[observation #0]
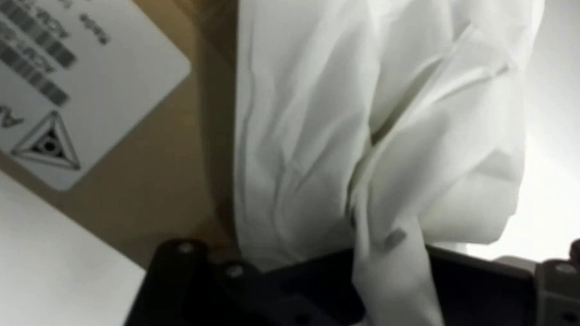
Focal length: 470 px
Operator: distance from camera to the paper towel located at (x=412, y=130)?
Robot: Approximately 12.9 centimetres.
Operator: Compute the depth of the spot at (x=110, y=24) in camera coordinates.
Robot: I'd estimate 11.6 centimetres.
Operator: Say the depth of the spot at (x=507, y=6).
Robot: Around 14.0 centimetres.
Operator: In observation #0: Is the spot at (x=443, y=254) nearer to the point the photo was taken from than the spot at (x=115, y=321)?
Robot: Yes.
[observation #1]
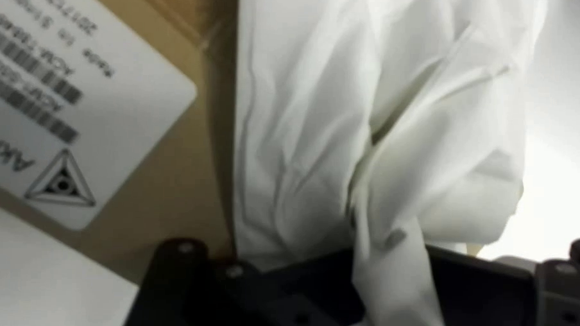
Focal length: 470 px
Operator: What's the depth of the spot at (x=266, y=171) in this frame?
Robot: It's roughly 12.7 centimetres from the lens.
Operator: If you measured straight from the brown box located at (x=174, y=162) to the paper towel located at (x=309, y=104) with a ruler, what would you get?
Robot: Roughly 3.9 centimetres in a straight line.
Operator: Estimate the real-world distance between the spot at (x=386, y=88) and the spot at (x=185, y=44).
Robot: That's roughly 5.4 centimetres.
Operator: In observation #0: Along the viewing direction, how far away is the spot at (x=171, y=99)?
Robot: Depth: 12.6 centimetres.
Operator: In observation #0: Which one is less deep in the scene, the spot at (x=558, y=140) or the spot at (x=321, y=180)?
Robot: The spot at (x=321, y=180) is in front.
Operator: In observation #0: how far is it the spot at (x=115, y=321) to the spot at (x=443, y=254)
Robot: Estimated: 15.7 centimetres.
